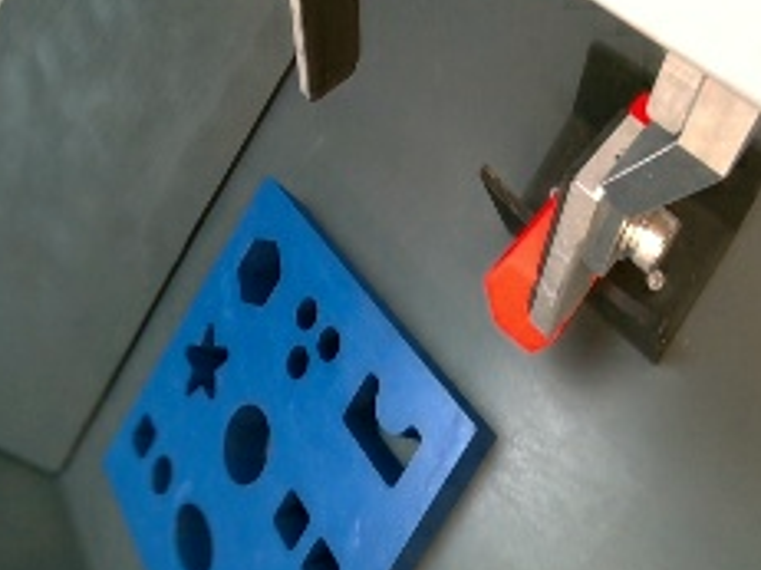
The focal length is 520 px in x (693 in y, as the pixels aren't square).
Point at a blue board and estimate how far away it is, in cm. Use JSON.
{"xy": [288, 462], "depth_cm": 35.3}
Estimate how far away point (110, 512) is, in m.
0.478
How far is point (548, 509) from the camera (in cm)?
32.5
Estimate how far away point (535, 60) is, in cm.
39.3
